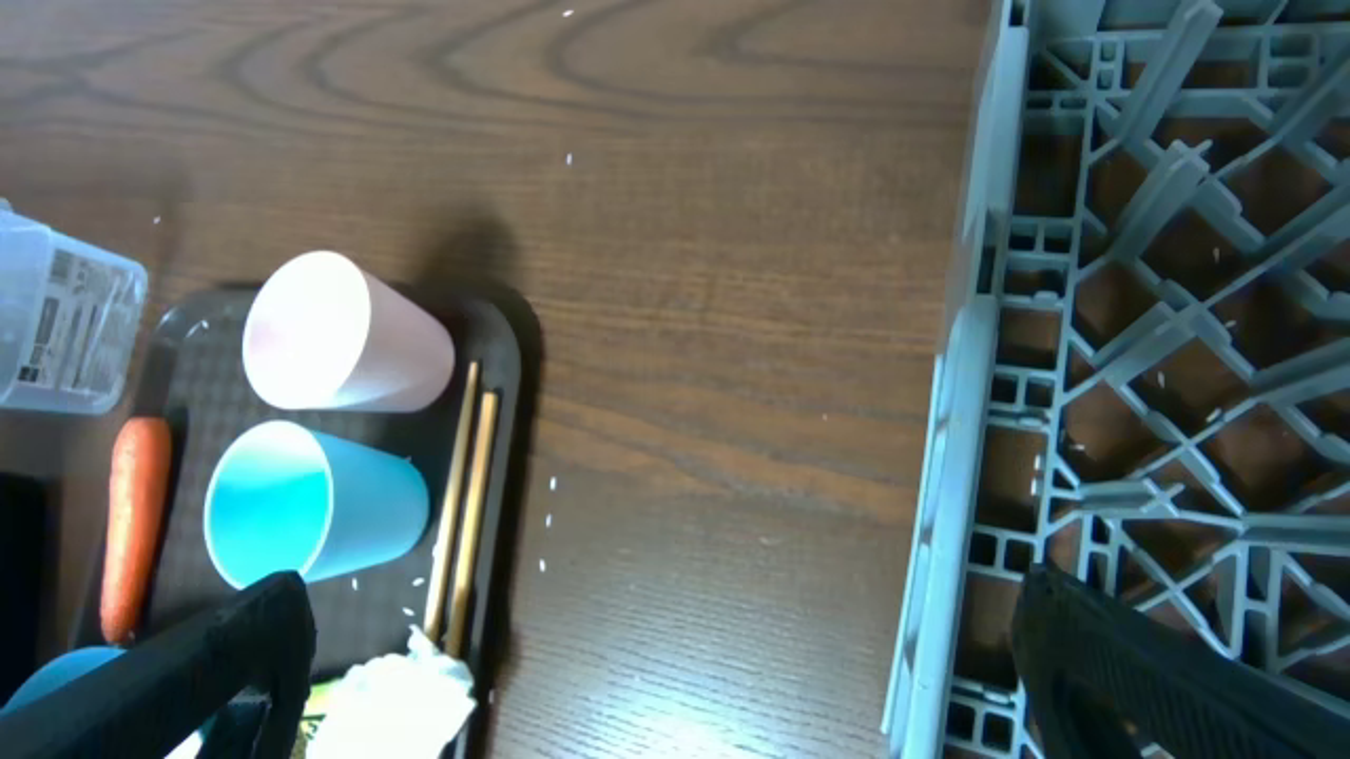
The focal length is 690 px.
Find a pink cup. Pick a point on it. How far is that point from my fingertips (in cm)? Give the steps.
Where the fingertips would meet: pixel (666, 627), depth ≈ 9.5 cm
Pink cup: pixel (349, 348), depth ≈ 32.0 cm
Forward = object depth - fingertip depth = 32.0 - 9.5 = 22.5 cm
Right of the fingertips ≈ -15.0 cm
Down from the fingertips ≈ -4.8 cm
Straight-line distance = √(forward² + right² + down²) = √(22.5² + (-15.0)² + (-4.8)²) = 27.5 cm
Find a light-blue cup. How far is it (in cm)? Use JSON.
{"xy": [283, 485], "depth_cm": 34.5}
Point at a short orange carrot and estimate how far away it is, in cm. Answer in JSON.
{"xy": [142, 450], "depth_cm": 43.0}
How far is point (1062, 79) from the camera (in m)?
0.298
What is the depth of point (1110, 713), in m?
0.074
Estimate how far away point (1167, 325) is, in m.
0.207
